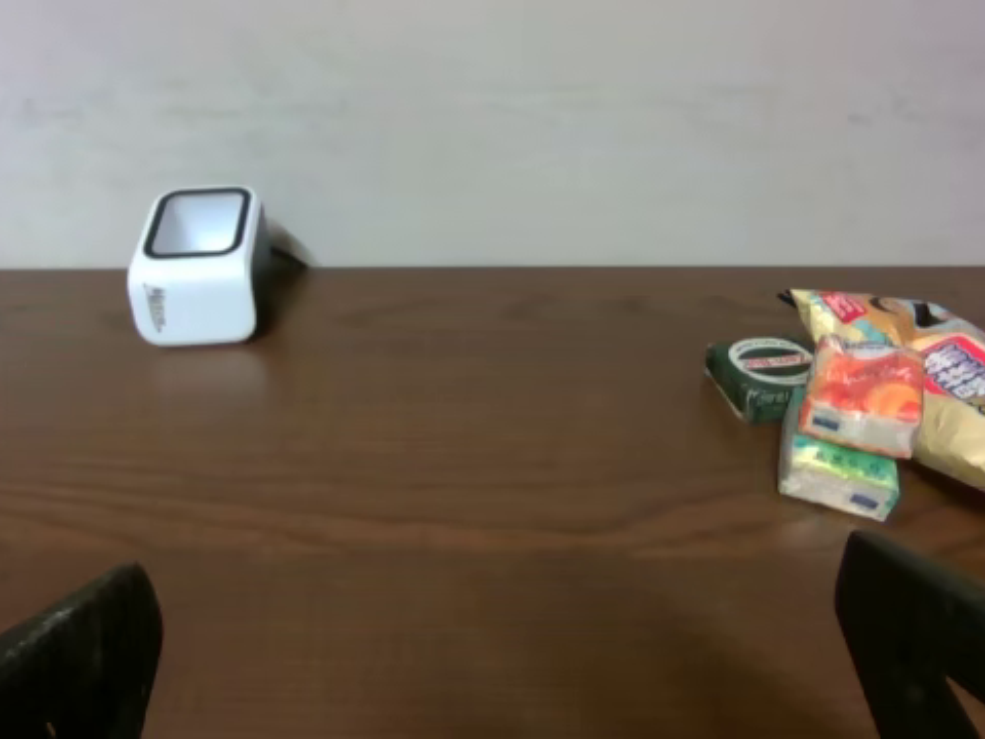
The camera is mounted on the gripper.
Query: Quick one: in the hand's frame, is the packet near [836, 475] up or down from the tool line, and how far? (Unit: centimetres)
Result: Shift 11.6 cm down.
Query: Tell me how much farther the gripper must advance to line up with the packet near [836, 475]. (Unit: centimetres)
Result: It's 20.8 cm.
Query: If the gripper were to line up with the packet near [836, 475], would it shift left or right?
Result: I'd say right.
